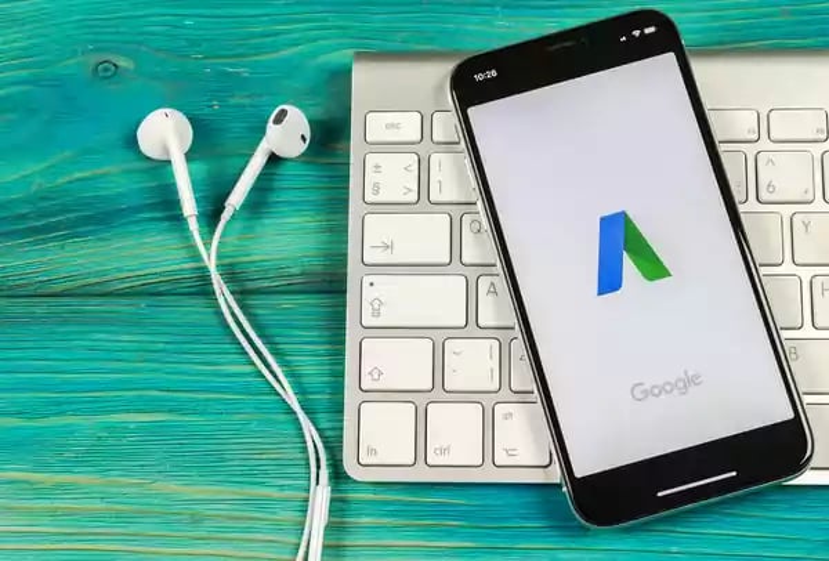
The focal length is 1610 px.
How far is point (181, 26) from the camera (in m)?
0.511
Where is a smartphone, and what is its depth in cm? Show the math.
Position in the image: (629, 268)
Edges: (550, 36), (703, 500)
Span in pixels = √((703 - 550)² + (500 - 36)²) = 489 px
Actual span ≈ 14.0 cm
Depth = focal length × actual span / span in pixels = 1610 × 14.0 / 489 = 46.1 cm
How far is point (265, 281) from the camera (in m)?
0.487
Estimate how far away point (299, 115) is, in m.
0.490
